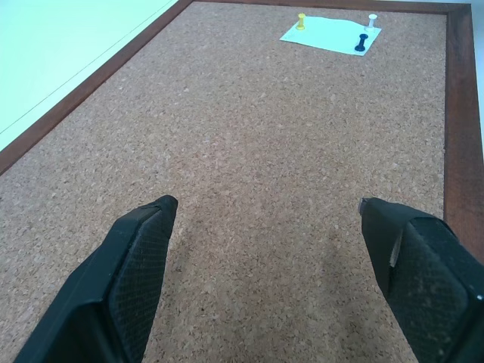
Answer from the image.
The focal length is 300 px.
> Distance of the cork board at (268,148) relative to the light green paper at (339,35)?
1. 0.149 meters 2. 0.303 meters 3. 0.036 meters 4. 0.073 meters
1.
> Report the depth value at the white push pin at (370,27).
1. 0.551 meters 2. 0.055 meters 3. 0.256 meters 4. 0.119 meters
3.
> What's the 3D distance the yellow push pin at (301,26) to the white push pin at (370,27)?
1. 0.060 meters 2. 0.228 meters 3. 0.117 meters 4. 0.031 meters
1.
